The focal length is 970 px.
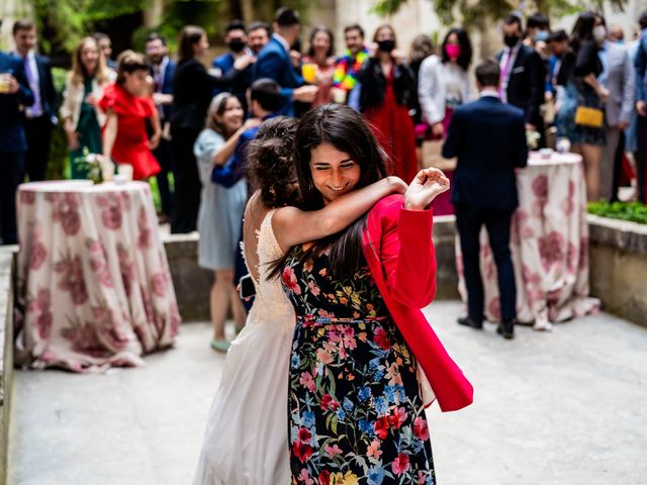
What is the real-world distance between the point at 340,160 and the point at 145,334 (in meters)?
3.78

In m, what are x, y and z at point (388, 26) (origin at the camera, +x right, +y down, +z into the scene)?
(0.55, -1.82, 8.16)

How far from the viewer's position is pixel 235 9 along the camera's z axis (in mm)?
18234

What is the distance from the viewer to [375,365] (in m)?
2.64

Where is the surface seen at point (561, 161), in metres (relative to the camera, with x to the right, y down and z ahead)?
(1.64, -0.56, 6.69)

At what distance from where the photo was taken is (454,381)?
266 cm

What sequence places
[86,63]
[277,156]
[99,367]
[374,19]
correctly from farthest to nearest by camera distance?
1. [374,19]
2. [86,63]
3. [99,367]
4. [277,156]

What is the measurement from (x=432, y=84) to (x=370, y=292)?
5.89 m

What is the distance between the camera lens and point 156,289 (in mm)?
6184

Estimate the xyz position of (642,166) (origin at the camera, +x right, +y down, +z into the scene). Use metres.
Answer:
(2.93, -0.70, 8.91)

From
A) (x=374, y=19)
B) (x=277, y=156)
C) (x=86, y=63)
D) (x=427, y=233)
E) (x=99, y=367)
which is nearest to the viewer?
(x=427, y=233)

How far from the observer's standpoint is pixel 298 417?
2.77m

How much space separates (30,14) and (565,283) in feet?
29.4

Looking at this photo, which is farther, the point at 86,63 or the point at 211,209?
the point at 86,63

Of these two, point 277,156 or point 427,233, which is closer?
point 427,233

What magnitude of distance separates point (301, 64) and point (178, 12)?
8116mm

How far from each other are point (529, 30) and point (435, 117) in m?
1.66

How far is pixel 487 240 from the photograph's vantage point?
6.73 meters

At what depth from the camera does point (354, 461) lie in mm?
2666

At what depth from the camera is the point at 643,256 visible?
250 inches

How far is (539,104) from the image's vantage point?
855cm

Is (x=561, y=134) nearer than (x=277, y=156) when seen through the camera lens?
No

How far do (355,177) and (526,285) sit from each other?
13.8 ft
